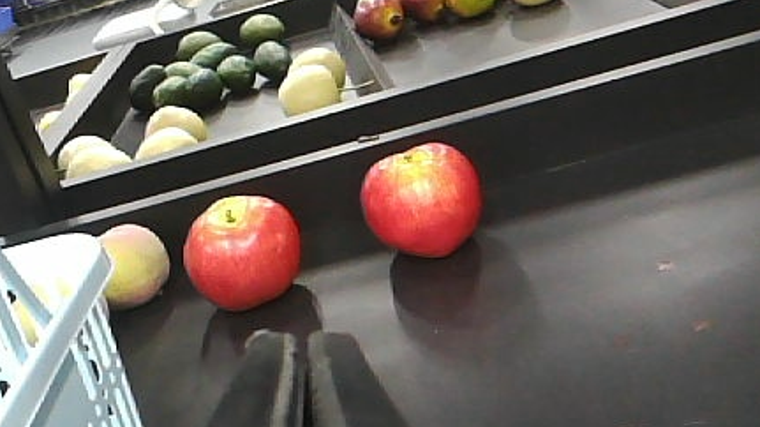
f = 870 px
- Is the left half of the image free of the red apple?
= no
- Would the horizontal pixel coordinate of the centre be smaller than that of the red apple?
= no
